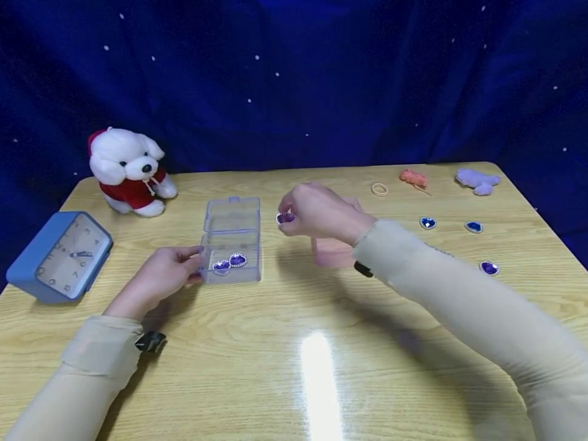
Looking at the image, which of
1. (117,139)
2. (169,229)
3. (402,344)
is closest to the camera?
(402,344)

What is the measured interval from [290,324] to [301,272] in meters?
0.10

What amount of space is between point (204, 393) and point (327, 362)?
168mm

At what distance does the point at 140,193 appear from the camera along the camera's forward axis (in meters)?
0.60

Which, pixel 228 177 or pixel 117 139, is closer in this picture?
pixel 117 139

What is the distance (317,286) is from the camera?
0.51m

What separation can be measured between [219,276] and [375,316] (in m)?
0.27

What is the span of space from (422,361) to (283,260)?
10.82 inches

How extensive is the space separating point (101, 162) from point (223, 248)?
255 mm

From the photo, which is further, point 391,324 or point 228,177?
point 228,177

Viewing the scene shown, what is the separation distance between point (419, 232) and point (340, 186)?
20.1cm

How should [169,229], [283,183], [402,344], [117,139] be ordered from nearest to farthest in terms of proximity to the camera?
[402,344] → [117,139] → [169,229] → [283,183]

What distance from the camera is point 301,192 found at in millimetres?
395

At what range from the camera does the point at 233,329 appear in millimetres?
466

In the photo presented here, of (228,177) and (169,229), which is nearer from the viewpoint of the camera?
(169,229)

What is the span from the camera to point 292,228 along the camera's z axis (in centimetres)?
41.3

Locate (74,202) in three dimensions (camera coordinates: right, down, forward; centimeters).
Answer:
(-46.3, -4.3, 66.5)

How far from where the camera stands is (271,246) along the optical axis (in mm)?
580

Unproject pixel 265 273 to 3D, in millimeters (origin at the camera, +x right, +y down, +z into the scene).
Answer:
(-49, 103, 537)

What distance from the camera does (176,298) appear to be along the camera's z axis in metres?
0.50

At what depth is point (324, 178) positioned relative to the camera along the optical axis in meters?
0.71

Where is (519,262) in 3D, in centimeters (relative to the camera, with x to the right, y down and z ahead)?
(40.0, 8.2, 52.9)

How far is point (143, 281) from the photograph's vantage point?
40.3cm
